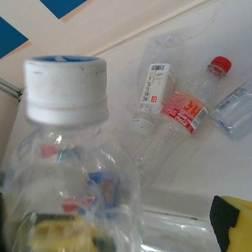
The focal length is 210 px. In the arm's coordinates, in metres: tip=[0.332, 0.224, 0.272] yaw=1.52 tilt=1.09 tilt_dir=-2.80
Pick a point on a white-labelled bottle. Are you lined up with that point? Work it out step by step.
White-labelled bottle: at (154, 89)
Going straight down, the gripper lands at: (219, 230)
Gap right in the picture: about -0.045 m
Gap up in the picture: about 0.223 m
Picture right, in the arm's axes = (cos(yaw), sin(yaw)) = (cos(1.52), sin(1.52)) = (0.051, 0.999)
Picture up, in the arm's axes = (-sin(yaw), cos(yaw)) = (-0.999, 0.051)
Move = gap right * picture right + gap up * picture up = -0.045 * (0.051, 0.999) + 0.223 * (-0.999, 0.051) = (-0.225, -0.034) m
New position = tip + move = (0.332, 0.224) + (-0.225, -0.034) = (0.107, 0.190) m
Distance to move = sqrt((-0.225)^2 + (-0.034)^2) = 0.228 m
Lined up (within 0.02 m)? 0.228 >= 0.02, so no
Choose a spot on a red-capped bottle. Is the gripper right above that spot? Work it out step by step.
Red-capped bottle: at (186, 108)
Going straight down, the gripper lands at: (219, 230)
Gap right in the picture: about 0.002 m
Gap up in the picture: about 0.161 m
Picture right, in the arm's axes = (cos(yaw), sin(yaw)) = (cos(1.52), sin(1.52)) = (0.051, 0.999)
Picture up, in the arm's axes = (-sin(yaw), cos(yaw)) = (-0.999, 0.051)
Move = gap right * picture right + gap up * picture up = 0.002 * (0.051, 0.999) + 0.161 * (-0.999, 0.051) = (-0.161, 0.010) m
New position = tip + move = (0.332, 0.224) + (-0.161, 0.010) = (0.171, 0.234) m
Distance to move = sqrt((-0.161)^2 + 0.010^2) = 0.161 m
Lined up (within 0.02 m)? 0.161 >= 0.02, so no
